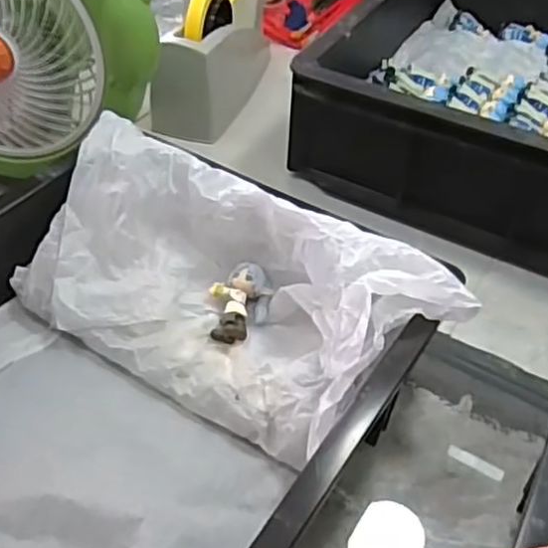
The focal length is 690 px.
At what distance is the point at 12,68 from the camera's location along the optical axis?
54.6 cm

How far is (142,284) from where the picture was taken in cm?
48.5

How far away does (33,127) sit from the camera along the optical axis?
636mm

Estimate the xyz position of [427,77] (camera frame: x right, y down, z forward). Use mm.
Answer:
(160, -206, 723)

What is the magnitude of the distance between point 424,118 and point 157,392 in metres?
0.300

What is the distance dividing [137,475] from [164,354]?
9.4 cm

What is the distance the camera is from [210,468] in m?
0.419

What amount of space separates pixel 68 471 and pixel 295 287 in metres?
0.188

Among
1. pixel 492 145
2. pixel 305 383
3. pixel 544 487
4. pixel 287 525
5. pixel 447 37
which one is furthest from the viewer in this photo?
pixel 447 37

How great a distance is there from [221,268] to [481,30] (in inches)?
20.89

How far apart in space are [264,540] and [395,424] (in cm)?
18.4

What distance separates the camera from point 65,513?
0.374 metres

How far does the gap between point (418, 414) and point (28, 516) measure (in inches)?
10.41

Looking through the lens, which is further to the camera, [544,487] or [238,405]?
[238,405]

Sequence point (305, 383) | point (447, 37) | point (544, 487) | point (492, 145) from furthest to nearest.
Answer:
point (447, 37) → point (492, 145) → point (305, 383) → point (544, 487)

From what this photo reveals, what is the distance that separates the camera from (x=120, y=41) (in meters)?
0.526

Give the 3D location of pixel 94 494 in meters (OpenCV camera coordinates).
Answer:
(-0.100, 0.124, 0.382)

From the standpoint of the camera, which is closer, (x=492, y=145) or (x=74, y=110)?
(x=492, y=145)

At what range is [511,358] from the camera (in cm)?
53.5

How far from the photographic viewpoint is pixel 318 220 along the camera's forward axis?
448mm

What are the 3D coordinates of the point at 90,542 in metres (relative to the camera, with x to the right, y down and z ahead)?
(-0.099, 0.144, 0.366)

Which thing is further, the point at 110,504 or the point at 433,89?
the point at 433,89

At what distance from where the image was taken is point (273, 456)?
17.17 inches
